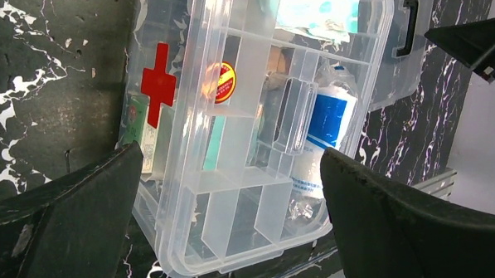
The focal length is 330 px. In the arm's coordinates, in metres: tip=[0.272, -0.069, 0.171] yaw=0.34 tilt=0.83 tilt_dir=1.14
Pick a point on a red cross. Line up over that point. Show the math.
Red cross: at (158, 85)
Where the gripper would land: (192, 130)
Error right in the image: about 0.007 m, ignoring height (the point only appears left of the landing spot because of the viewpoint)
Error up in the image: about 0.013 m
Image right, in the arm's axes = (cos(yaw), sin(yaw)) = (cos(0.34), sin(0.34)) = (0.943, 0.333)
Image up, in the arm's axes = (-sin(yaw), cos(yaw)) = (-0.333, 0.943)
Move = error right * image right + error up * image up = 0.007 * (0.943, 0.333) + 0.013 * (-0.333, 0.943) = (0.002, 0.015) m
Target = tip + move = (0.272, -0.069) + (0.002, 0.015) = (0.274, -0.054) m
Distance to move = sqrt(0.002^2 + 0.015^2) = 0.015 m
Lined up already (within 0.02 m)? 0.015 < 0.02, so yes
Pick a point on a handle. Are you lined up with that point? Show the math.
Handle: at (413, 4)
Where the gripper would land: (192, 130)
Error right in the image: about 0.414 m
Error up in the image: about 0.067 m
Image right, in the arm's axes = (cos(yaw), sin(yaw)) = (cos(0.34), sin(0.34)) = (0.943, 0.333)
Image up, in the arm's axes = (-sin(yaw), cos(yaw)) = (-0.333, 0.943)
Move = error right * image right + error up * image up = 0.414 * (0.943, 0.333) + 0.067 * (-0.333, 0.943) = (0.368, 0.201) m
Target = tip + move = (0.272, -0.069) + (0.368, 0.201) = (0.640, 0.132) m
Distance to move = sqrt(0.368^2 + 0.201^2) = 0.419 m
Lined up (within 0.02 m)? 0.419 >= 0.02, so no
